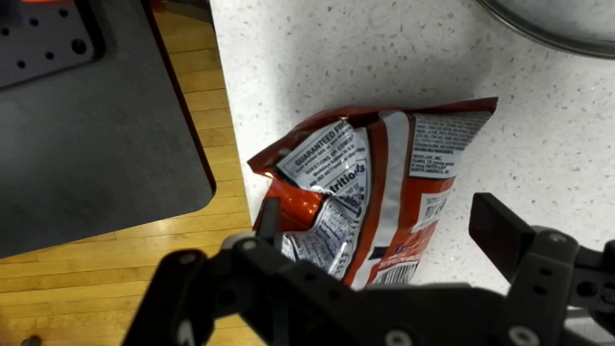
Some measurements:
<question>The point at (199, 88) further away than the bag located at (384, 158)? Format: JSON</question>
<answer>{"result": true}</answer>
